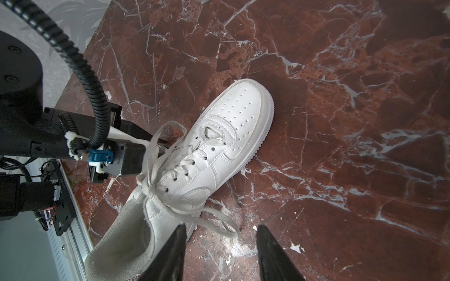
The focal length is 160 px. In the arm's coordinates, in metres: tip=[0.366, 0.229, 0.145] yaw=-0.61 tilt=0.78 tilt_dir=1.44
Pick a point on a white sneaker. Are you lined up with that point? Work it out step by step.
White sneaker: at (221, 144)
Spot straight below the gripper: (258, 200)
Gap right in the picture ≈ -0.024 m
Gap up in the picture ≈ 0.062 m
Picture right, in the arm's axes = (cos(yaw), sin(yaw)) = (cos(-0.61), sin(-0.61)) = (0.820, -0.573)
Picture up, in the arm's axes = (-sin(yaw), cos(yaw)) = (0.573, 0.820)
Move = gap right × picture right + gap up × picture up = -0.024 × (0.820, -0.573) + 0.062 × (0.573, 0.820) = (0.016, 0.065) m
New position = tip + move = (0.366, 0.229) + (0.016, 0.065) = (0.382, 0.294) m
Distance to move = √(0.016² + 0.065²) = 0.067 m
Lined up (within 0.02 m)? 0.067 ≥ 0.02, so no
